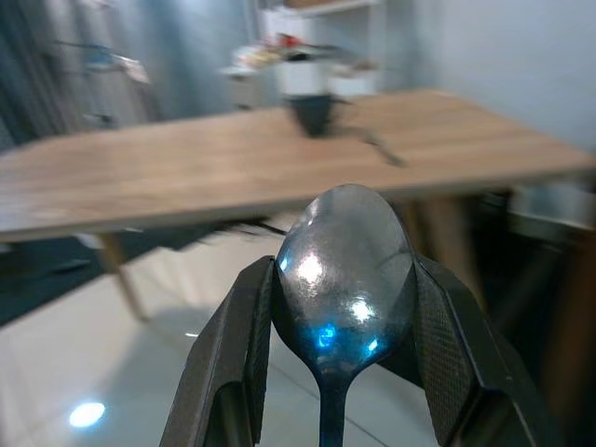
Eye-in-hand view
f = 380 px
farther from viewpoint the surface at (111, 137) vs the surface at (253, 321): The surface at (111, 137)
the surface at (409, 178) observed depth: 0.43m
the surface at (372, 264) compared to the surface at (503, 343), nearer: The surface at (503, 343)
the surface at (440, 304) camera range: 0.08m
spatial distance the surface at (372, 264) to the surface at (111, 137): 0.96m
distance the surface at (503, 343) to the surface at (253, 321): 0.05m
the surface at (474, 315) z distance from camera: 0.07m
